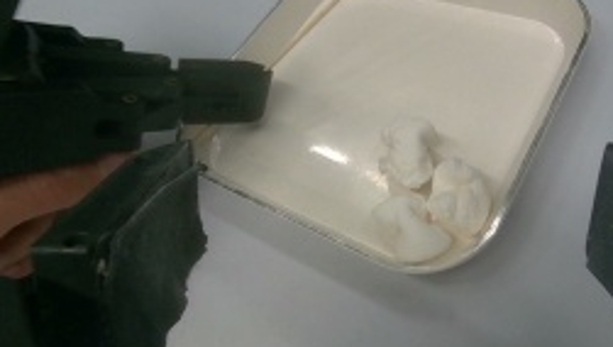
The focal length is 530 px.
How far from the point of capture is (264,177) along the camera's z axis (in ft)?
0.79

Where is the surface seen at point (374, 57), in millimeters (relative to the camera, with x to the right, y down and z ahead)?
(34, -58, 261)

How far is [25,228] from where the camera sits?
200 millimetres

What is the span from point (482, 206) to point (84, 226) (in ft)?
0.48

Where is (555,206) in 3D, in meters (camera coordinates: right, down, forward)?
(0.093, 0.012, 0.193)

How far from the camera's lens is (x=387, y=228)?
0.20m

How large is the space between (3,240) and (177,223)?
142 mm

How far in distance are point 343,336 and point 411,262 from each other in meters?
0.04

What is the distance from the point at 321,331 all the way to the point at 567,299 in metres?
0.09

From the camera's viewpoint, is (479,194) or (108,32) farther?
(108,32)

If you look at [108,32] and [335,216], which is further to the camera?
[108,32]

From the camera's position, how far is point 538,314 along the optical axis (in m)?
0.18

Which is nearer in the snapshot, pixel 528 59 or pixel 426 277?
pixel 426 277

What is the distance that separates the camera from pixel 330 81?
0.26 metres

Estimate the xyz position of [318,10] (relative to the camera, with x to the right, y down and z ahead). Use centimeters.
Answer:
(0.7, -9.0, 29.1)

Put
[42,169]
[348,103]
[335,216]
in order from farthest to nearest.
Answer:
1. [348,103]
2. [335,216]
3. [42,169]

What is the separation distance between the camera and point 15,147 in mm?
178

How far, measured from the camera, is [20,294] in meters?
0.07

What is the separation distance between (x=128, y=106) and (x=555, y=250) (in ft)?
0.53

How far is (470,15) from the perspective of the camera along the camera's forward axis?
0.839ft

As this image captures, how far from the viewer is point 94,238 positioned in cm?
6.8

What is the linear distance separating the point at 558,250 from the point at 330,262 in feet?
0.28

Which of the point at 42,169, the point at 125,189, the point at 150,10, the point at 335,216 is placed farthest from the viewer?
the point at 150,10
